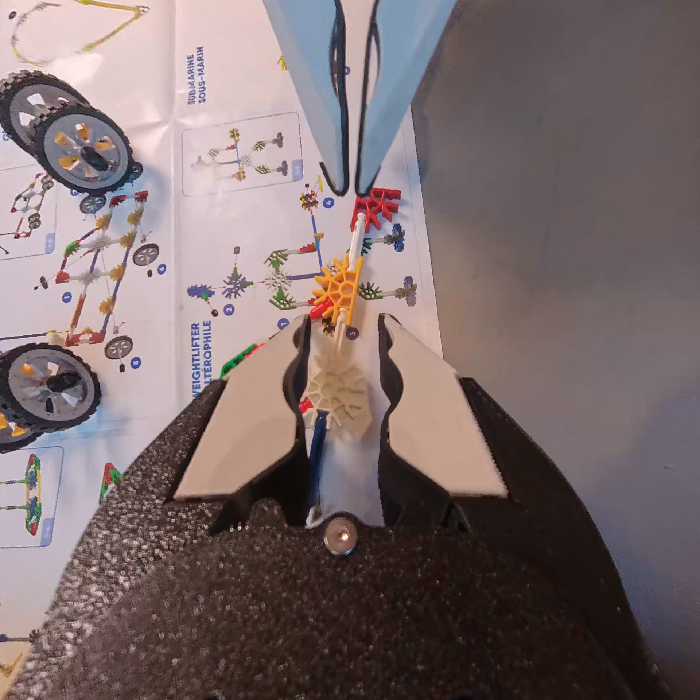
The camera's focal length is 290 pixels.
Is the red connector seen at (374, 208) less than 0.3 m out from the lens? Answer yes or no.
Yes.
Is the white snowflake connector seen at (337, 397) less than 0.085 m out from the lens? Answer yes or no.
No.
Is the yellow connector seen at (339, 287) less than 0.22 m out from the lens? Answer yes or no.
Yes.
Is the surface at (439, 55) less than 0.08 m out from the lens? Answer yes or no.
No.
Is the printed instruction sheet seen at (227, 234) less than 0.074 m out from the lens? Answer yes or no.
No.
